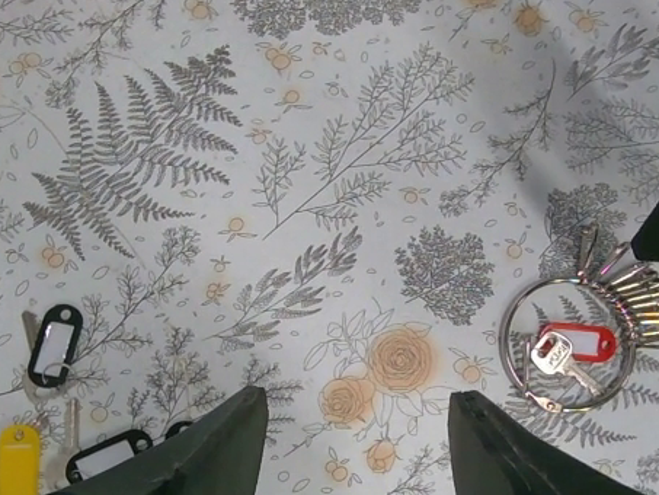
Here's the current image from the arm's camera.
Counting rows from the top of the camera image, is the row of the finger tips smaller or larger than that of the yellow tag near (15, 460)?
The row number is smaller for the finger tips.

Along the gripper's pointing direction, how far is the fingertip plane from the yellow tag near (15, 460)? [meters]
Roughly 0.061 m ahead of the tips.

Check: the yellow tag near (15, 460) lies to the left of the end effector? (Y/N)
Y

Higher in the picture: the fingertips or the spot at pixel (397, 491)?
The fingertips are higher in the picture.

